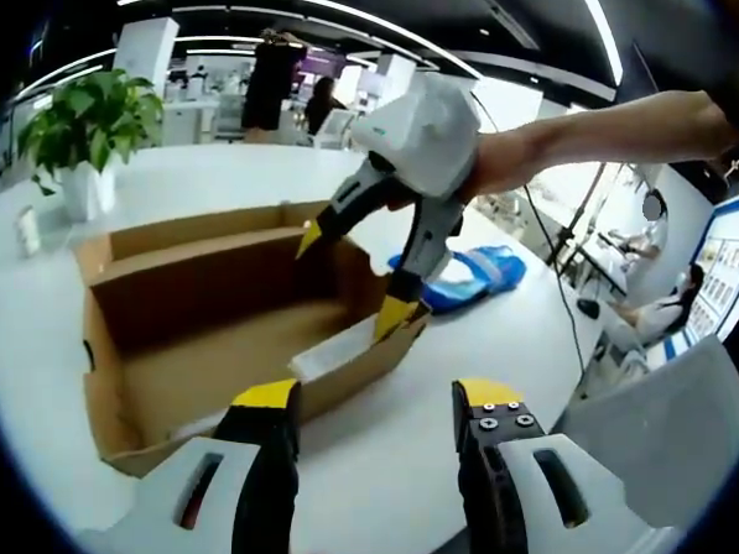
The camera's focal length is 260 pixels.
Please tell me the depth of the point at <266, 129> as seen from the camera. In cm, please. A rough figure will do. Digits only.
224
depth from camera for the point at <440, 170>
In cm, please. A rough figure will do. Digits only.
15
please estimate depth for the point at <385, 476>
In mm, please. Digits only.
182
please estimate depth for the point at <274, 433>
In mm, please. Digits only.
69
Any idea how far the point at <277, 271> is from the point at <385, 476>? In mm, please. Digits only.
240
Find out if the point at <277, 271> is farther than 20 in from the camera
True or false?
false
